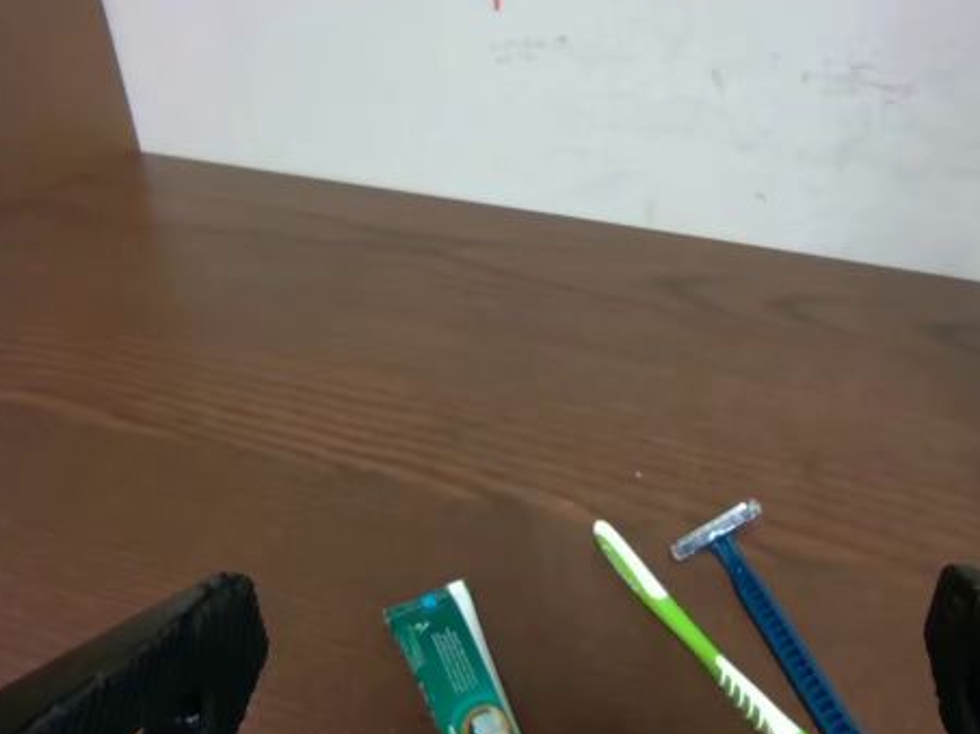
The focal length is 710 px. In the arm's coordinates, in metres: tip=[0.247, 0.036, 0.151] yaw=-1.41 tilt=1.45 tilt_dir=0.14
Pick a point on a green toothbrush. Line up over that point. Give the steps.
Green toothbrush: pixel (762, 713)
Spot straight below the gripper: below the picture
Gap right in the picture: about 0.082 m
Gap up in the picture: about 0.076 m
Picture right, in the arm's axes = (cos(yaw), sin(yaw)) = (cos(-1.41), sin(-1.41)) = (0.160, -0.987)
Picture up, in the arm's axes = (-sin(yaw), cos(yaw)) = (0.987, 0.160)
Move = gap right * picture right + gap up * picture up = 0.082 * (0.160, -0.987) + 0.076 * (0.987, 0.160) = (0.088, -0.069) m
Target = tip + move = (0.247, 0.036) + (0.088, -0.069) = (0.335, -0.033) m
Length of the move = sqrt(0.088^2 + (-0.069)^2) = 0.112 m
Lined up to begin with (within 0.02 m)? 0.112 >= 0.02, so no
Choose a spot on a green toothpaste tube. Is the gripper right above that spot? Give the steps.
Green toothpaste tube: pixel (435, 626)
Spot straight below the gripper: below the picture
Gap right in the picture: about -0.037 m
Gap up in the picture: about 0.104 m
Picture right, in the arm's axes = (cos(yaw), sin(yaw)) = (cos(-1.41), sin(-1.41)) = (0.160, -0.987)
Picture up, in the arm's axes = (-sin(yaw), cos(yaw)) = (0.987, 0.160)
Move = gap right * picture right + gap up * picture up = -0.037 * (0.160, -0.987) + 0.104 * (0.987, 0.160) = (0.097, 0.053) m
Target = tip + move = (0.247, 0.036) + (0.097, 0.053) = (0.344, 0.089) m
Length of the move = sqrt(0.097^2 + 0.053^2) = 0.111 m
Lined up (within 0.02 m)? 0.111 >= 0.02, so no
